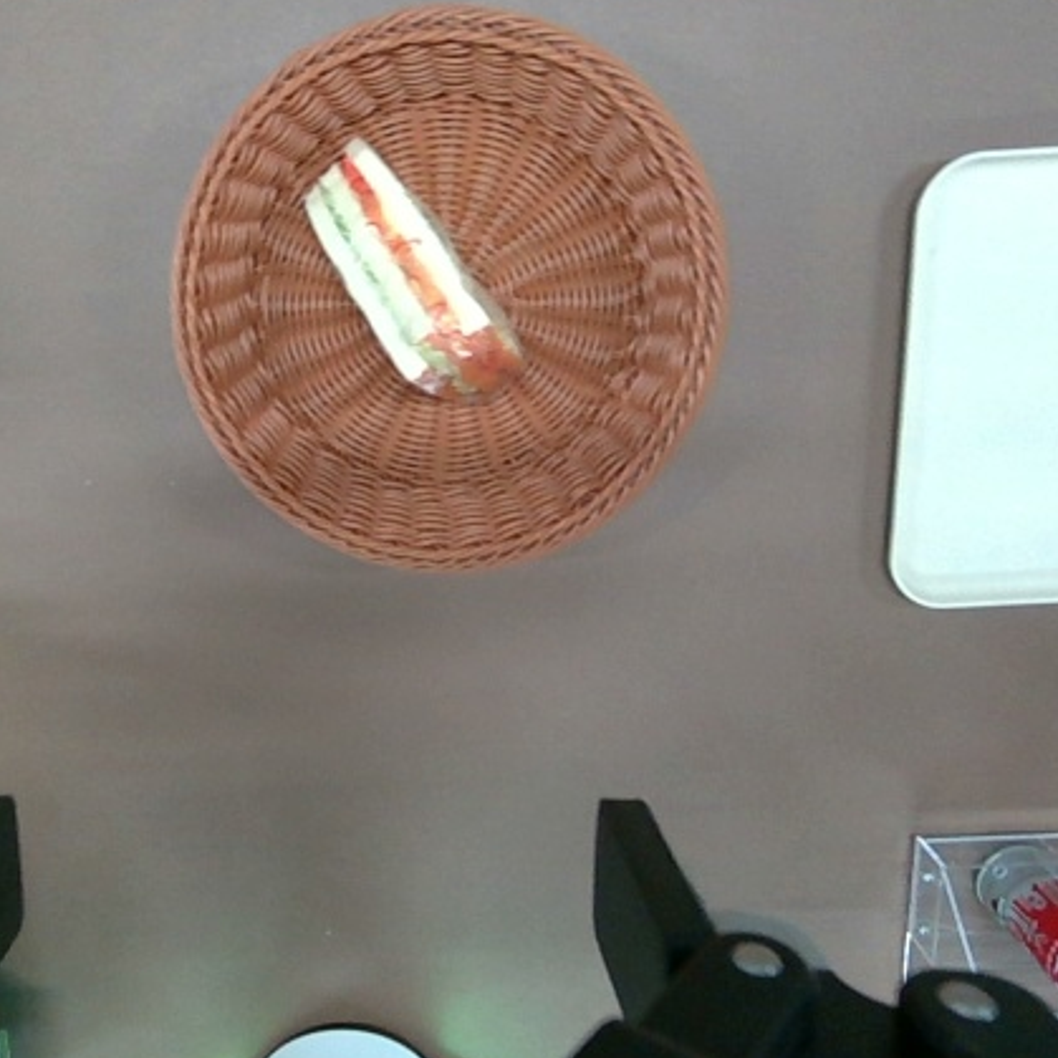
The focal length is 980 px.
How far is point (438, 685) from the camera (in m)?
0.635
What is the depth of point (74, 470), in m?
0.607
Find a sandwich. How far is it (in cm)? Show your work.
Pixel: (412, 273)
Edge pixels: (361, 310), (451, 244)
Size in pixels = √((451 - 361)² + (310 - 244)²) = 112 px
Real size ≈ 5.4 cm
Distance = focal length × real size / size in pixels = 980 × 5.4 / 112 = 47.2 cm
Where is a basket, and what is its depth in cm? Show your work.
Pixel: (599, 450)
Edge pixels: (449, 6), (449, 569)
Size in pixels = 569 - 6 = 563 px
Real size ≈ 29.4 cm
Distance = focal length × real size / size in pixels = 980 × 29.4 / 563 = 51.2 cm
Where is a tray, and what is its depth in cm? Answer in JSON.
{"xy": [1051, 372], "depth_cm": 56.7}
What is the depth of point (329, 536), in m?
0.560
